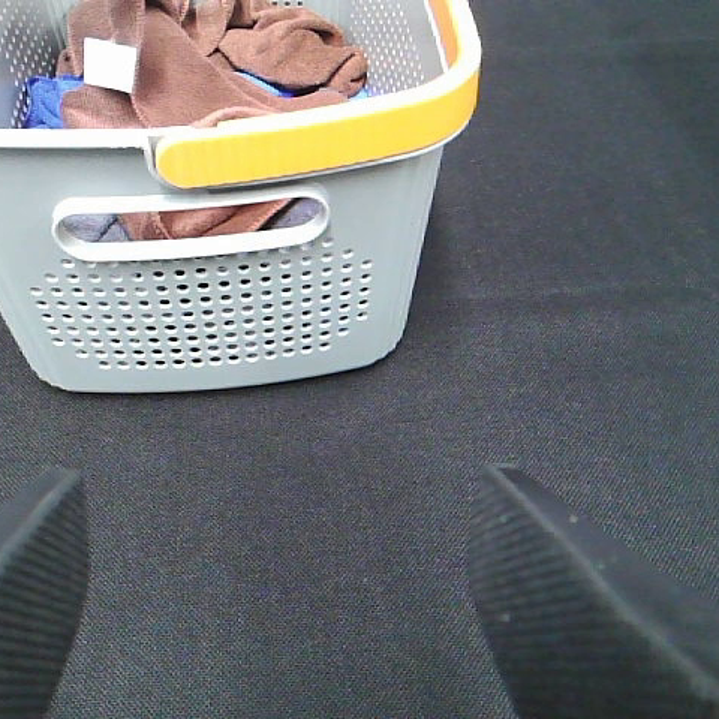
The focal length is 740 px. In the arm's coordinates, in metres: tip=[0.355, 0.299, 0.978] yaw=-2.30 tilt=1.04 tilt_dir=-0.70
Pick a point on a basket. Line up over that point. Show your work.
Basket: at (202, 315)
Spot straight below the gripper: below the picture
Gap right in the picture ≈ -0.041 m
Gap up in the picture ≈ 0.191 m
Picture right, in the arm's axes = (cos(yaw), sin(yaw)) = (cos(-2.30), sin(-2.30)) = (-0.666, -0.746)
Picture up, in the arm's axes = (-sin(yaw), cos(yaw)) = (0.746, -0.666)
Move = gap right × picture right + gap up × picture up = -0.041 × (-0.666, -0.746) + 0.191 × (0.746, -0.666) = (0.170, -0.097) m
Goal = tip + move = (0.355, 0.299) + (0.170, -0.097) = (0.525, 0.202) m
Distance to move = √(0.170² + (-0.097)²) = 0.196 m
Already lined up (within 0.02 m)? 0.196 ≥ 0.02, so no
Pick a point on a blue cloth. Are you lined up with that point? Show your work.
Blue cloth: at (47, 102)
Spot straight below the gripper: below the picture
Gap right in the picture ≈ -0.157 m
Gap up in the picture ≈ 0.379 m
Picture right, in the arm's axes = (cos(yaw), sin(yaw)) = (cos(-2.30), sin(-2.30)) = (-0.666, -0.746)
Picture up, in the arm's axes = (-sin(yaw), cos(yaw)) = (0.746, -0.666)
Move = gap right × picture right + gap up × picture up = -0.157 × (-0.666, -0.746) + 0.379 × (0.746, -0.666) = (0.387, -0.135) m
Goal = tip + move = (0.355, 0.299) + (0.387, -0.135) = (0.742, 0.164) m
Distance to move = √(0.387² + (-0.135)²) = 0.410 m
Lined up (within 0.02 m)? 0.410 ≥ 0.02, so no
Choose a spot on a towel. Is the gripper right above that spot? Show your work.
Towel: at (161, 105)
Spot straight below the gripper: below the picture
Gap right in the picture ≈ -0.076 m
Gap up in the picture ≈ 0.354 m
Picture right, in the arm's axes = (cos(yaw), sin(yaw)) = (cos(-2.30), sin(-2.30)) = (-0.666, -0.746)
Picture up, in the arm's axes = (-sin(yaw), cos(yaw)) = (0.746, -0.666)
Move = gap right × picture right + gap up × picture up = -0.076 × (-0.666, -0.746) + 0.354 × (0.746, -0.666) = (0.315, -0.179) m
Goal = tip + move = (0.355, 0.299) + (0.315, -0.179) = (0.670, 0.120) m
Distance to move = √(0.315² + (-0.179)²) = 0.362 m
Lined up (within 0.02 m)? 0.362 ≥ 0.02, so no
